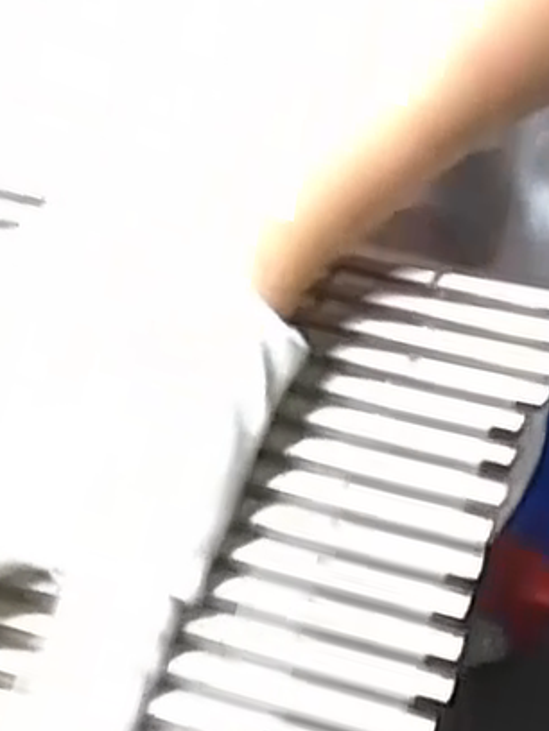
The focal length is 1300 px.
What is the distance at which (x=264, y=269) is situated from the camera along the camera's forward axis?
0.927 feet

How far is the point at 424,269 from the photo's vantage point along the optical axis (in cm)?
34.4

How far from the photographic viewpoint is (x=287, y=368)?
0.955ft

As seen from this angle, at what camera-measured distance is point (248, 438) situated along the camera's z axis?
11.37 inches

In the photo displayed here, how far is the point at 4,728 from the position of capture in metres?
0.277
